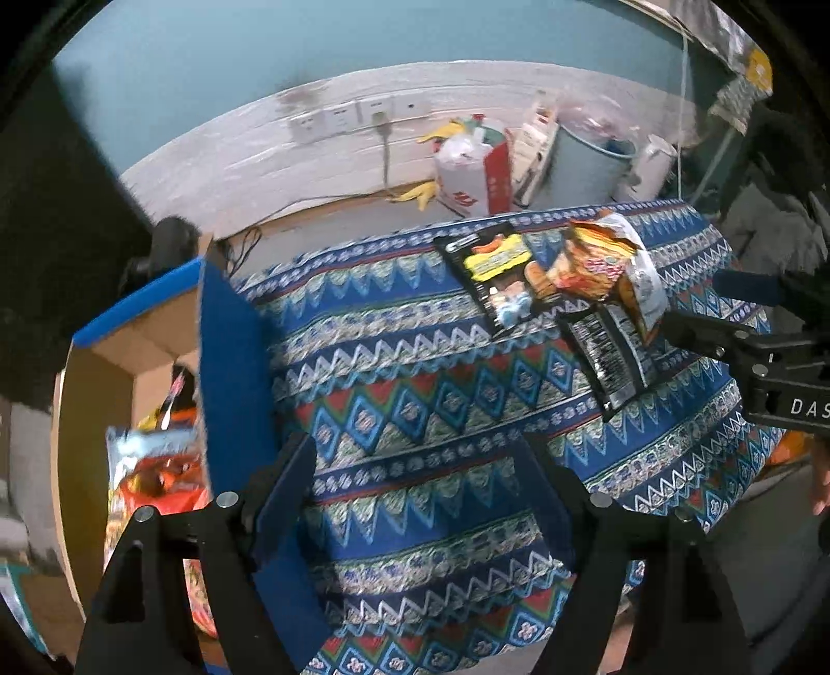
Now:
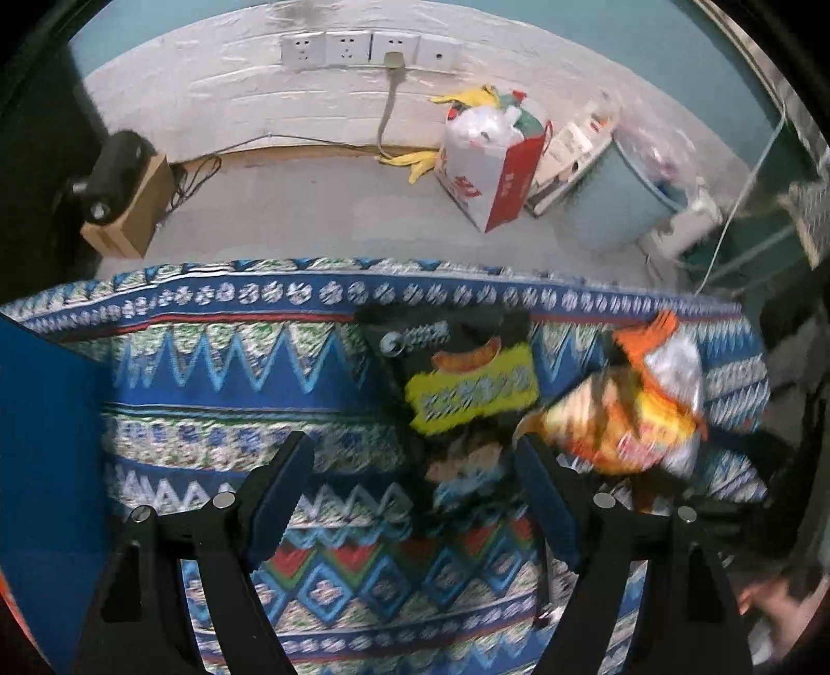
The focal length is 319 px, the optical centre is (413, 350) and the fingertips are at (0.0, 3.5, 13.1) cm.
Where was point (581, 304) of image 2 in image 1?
[545, 218]
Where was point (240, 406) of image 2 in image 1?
[381, 300]
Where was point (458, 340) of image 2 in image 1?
[483, 240]
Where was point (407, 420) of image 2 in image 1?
[471, 277]
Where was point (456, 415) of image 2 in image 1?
[494, 270]
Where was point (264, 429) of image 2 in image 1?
[397, 309]
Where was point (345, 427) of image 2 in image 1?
[440, 300]
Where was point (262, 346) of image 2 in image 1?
[386, 271]
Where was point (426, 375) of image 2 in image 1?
[473, 256]
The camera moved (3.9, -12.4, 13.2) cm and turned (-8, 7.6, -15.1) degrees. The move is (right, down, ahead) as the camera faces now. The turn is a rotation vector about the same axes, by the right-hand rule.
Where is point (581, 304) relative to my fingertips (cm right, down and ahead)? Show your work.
In image 1: (545, 218)
Lens distortion: too large to triangulate
Depth by eye ≈ 18.5 cm
Right of the camera ≈ 11.0 cm
Down from the camera ≈ -3.0 cm
Offset = (right, down, depth) − fingertips = (11.0, -3.0, 18.5) − (0.0, 3.5, 13.1) = (11.0, -6.5, 5.4) cm
If I closed now, would that point be between the fingertips? no
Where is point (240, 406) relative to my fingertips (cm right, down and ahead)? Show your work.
In image 1: (381, 300)
Lens distortion: noticeable, but triangulation still works here
Without the rotation = (381, 300) rotated by (8, -7.6, 15.1) degrees = (357, 239)
Shift in y = 239 − 406 = -167 px
Pixels from centre = 239 − 350 = -111 px
Depth = (focal length × move down − pixels from centre × move ahead) / shift = (319 × (-12.4) − (-111) × 13.2) / (-167) = (-3955.6 − (-1465.2)) / (-167) = -2490.4 / (-167) = 14.9 cm
Right of the camera ≈ -9.1 cm
Down from the camera ≈ 3.0 cm
Offset = (right, down, depth) − fingertips = (-9.1, 3.0, 14.9) − (0.0, 3.5, 13.1) = (-9.1, -0.5, 1.8) cm
If I closed now, would that point be between the fingertips? no
